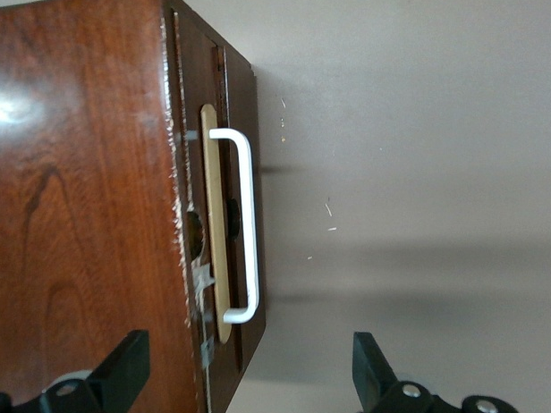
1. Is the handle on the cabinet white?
Yes, it is white.
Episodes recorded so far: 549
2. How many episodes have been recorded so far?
549 episodes
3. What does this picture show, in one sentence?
It shows a worn brown wooden cabinet with a white handle, seen from above a black two-fingered gripper against a plain grey background.
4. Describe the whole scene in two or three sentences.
A dark reddish-brown wooden cabinet with worn, chipped edges stands on the left, with a white handle mounted on a pale strip on its front. Behind it is a plain grey surface with a few small marks or scraps on it. Two black gripper fingers reach in from the bottom of the picture.
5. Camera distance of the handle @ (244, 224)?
28.3 centimeters
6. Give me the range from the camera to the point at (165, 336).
25.5 centimeters
